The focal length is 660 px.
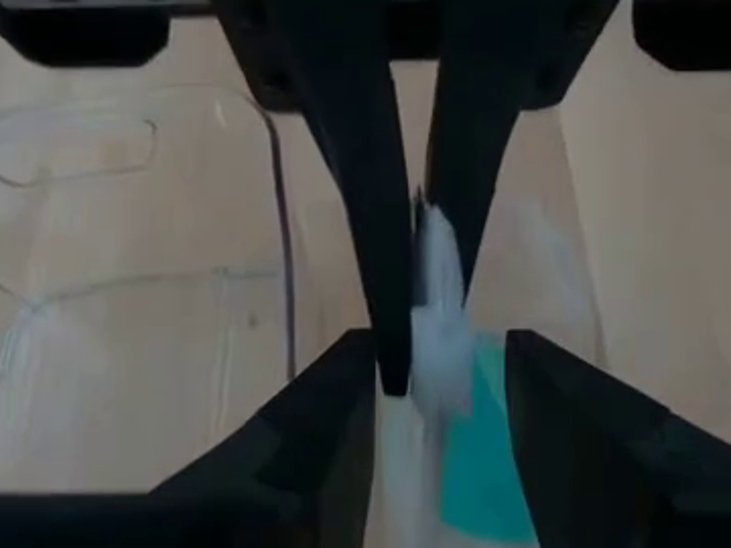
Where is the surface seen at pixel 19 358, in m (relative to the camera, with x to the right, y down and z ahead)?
(-0.158, 0.038, 0.304)

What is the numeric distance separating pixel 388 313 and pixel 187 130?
26.4 cm

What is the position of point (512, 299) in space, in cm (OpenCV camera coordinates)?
(6.3, 1.1, 28.0)

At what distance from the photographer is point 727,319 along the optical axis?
26.2 cm

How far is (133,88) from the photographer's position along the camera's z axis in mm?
366

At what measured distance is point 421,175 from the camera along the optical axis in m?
0.312

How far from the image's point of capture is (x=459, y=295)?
4.47 inches

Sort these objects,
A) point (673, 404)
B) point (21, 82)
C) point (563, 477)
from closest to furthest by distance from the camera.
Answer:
1. point (563, 477)
2. point (673, 404)
3. point (21, 82)

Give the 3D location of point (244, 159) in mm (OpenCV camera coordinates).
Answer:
(-61, -58, 333)

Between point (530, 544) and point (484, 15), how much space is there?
0.643 feet

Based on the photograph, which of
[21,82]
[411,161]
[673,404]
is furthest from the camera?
[21,82]

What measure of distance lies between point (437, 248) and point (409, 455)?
0.164m

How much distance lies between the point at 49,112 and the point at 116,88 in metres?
0.040

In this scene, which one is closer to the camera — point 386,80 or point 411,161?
point 386,80

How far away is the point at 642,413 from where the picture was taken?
7.5cm

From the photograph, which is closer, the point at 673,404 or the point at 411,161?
the point at 673,404

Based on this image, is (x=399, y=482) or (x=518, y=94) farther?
(x=399, y=482)

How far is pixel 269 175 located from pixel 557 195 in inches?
5.48

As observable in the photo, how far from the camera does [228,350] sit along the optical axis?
0.290m

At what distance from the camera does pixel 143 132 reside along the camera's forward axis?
35.1 centimetres

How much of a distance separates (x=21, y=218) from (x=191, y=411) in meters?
0.146

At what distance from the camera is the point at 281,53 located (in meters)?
0.117

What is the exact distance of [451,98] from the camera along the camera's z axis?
0.114 metres
